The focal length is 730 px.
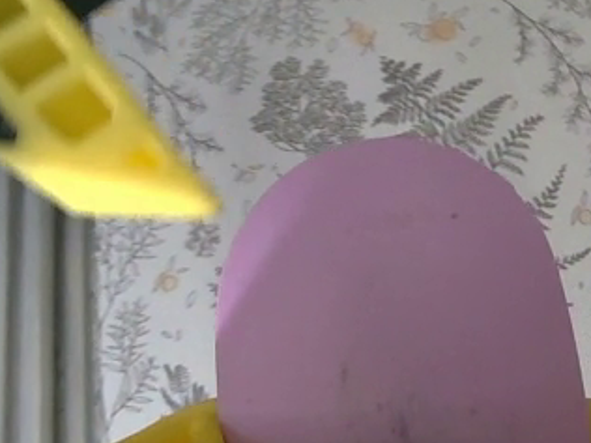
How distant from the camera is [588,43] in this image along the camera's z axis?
0.363 m

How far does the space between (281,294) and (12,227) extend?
1.126 ft

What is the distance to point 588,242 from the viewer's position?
0.333 meters

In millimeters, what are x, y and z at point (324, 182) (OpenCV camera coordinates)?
(3, -5, 85)

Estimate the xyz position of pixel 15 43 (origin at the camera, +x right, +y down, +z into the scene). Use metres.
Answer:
(-0.049, -0.032, 0.135)

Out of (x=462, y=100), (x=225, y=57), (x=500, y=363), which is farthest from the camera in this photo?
(x=225, y=57)

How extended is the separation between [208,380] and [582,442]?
0.291 metres

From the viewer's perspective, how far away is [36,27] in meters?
0.135

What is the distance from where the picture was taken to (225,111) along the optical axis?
1.289ft

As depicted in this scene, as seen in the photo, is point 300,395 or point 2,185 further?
point 2,185

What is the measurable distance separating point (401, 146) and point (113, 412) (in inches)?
11.96

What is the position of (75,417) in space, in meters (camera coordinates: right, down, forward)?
(-0.099, 0.089, 0.359)

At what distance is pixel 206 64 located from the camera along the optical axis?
15.91 inches

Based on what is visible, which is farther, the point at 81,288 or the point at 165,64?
the point at 165,64

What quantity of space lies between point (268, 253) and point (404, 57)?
0.317 m

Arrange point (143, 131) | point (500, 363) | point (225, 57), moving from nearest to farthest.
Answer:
point (500, 363), point (143, 131), point (225, 57)

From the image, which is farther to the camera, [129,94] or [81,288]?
[81,288]

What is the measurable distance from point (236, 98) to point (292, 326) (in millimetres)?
323

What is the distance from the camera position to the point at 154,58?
0.412m

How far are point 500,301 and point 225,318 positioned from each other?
3.1 centimetres

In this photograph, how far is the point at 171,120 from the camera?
0.398 meters

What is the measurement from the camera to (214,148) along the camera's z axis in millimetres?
387

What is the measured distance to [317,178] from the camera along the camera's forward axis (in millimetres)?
85
